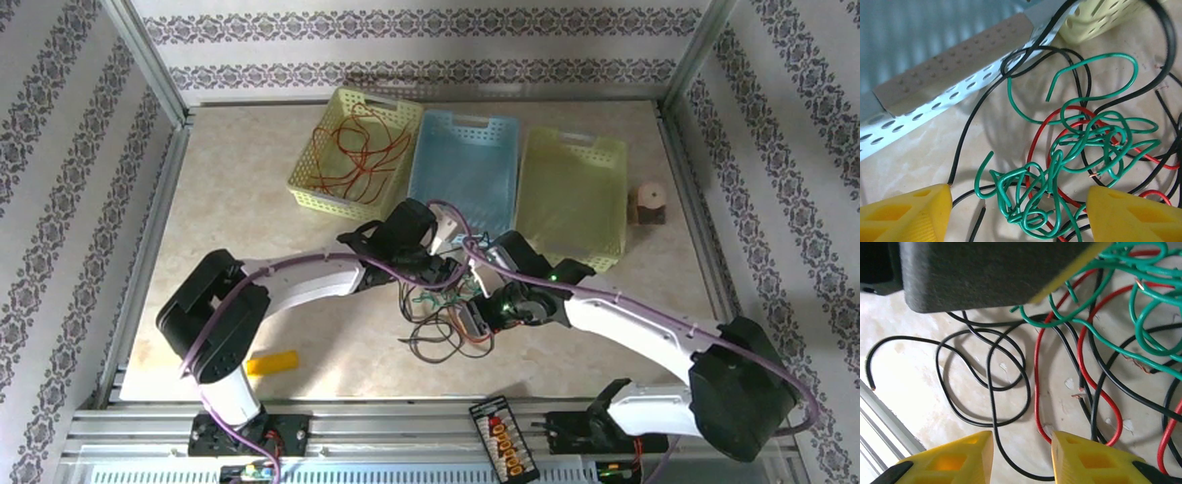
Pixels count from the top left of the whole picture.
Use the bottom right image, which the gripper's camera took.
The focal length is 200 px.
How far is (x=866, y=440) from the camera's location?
229mm

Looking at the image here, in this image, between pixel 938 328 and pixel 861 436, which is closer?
pixel 938 328

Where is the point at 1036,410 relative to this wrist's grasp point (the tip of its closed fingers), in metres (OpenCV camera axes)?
(0.011, -0.001, 0.058)

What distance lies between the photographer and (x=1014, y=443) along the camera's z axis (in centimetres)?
16.4

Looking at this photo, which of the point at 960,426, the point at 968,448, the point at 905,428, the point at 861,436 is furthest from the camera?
the point at 861,436

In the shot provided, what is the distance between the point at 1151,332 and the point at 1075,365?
0.167 ft

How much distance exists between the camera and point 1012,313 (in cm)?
15.8

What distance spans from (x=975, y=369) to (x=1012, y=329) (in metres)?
0.048

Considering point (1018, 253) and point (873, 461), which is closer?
point (1018, 253)

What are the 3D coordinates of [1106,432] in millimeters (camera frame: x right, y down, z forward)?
(60, 47, 139)

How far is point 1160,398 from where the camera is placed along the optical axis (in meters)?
0.126

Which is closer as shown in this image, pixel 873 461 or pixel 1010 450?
pixel 1010 450

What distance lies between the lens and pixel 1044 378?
0.152m

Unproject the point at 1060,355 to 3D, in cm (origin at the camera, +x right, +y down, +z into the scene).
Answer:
(2.9, -0.7, 14.7)

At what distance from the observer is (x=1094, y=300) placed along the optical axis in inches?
5.04

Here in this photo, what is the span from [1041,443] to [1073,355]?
73 mm

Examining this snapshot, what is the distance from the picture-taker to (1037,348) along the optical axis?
148mm

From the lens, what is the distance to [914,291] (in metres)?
0.049

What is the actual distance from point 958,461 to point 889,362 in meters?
0.187

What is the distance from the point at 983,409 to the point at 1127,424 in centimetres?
11.3

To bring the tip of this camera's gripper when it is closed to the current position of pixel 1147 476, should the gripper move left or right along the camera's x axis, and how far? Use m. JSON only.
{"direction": "right", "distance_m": 0.035}

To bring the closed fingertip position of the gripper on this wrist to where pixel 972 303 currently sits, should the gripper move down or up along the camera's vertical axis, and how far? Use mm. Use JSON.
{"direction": "up", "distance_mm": 53}

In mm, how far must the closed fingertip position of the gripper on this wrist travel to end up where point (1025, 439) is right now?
71

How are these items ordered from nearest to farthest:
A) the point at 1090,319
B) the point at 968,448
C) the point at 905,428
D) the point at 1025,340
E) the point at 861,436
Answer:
the point at 968,448 → the point at 1090,319 → the point at 1025,340 → the point at 905,428 → the point at 861,436

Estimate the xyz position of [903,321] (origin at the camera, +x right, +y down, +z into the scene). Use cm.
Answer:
(-11.9, -4.4, 19.9)

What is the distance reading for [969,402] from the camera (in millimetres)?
177
